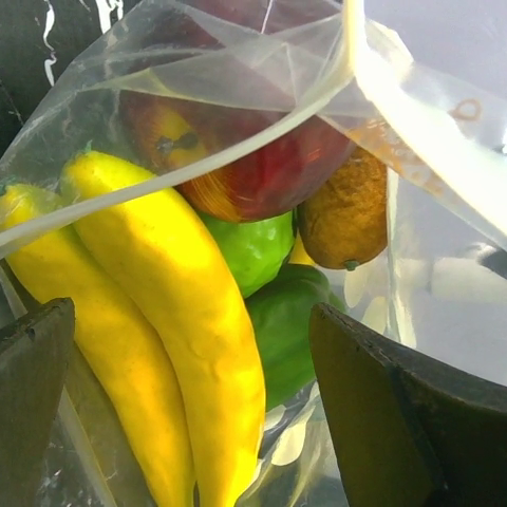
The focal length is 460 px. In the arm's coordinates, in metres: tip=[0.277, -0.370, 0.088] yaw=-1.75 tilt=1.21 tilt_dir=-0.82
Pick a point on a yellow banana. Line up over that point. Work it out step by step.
Yellow banana: at (57, 269)
Going straight down, the gripper lands at: (189, 312)
Offset right in the picture ≈ -0.024 m
Offset up in the picture ≈ 0.014 m
Picture right, in the arm's axes = (cos(yaw), sin(yaw)) = (cos(-1.75), sin(-1.75)) = (-0.178, -0.984)
Picture up, in the arm's axes = (-sin(yaw), cos(yaw)) = (0.984, -0.178)
Move = offset right × picture right + offset up × picture up = -0.024 × (-0.178, -0.984) + 0.014 × (0.984, -0.178) = (0.018, 0.021) m
Goal = tip + move = (0.277, -0.370) + (0.018, 0.021) = (0.295, -0.349) m
Length of the move = √(0.018² + 0.021²) = 0.028 m
Lined up before moving (within 0.02 m)? 0.028 ≥ 0.02, so no
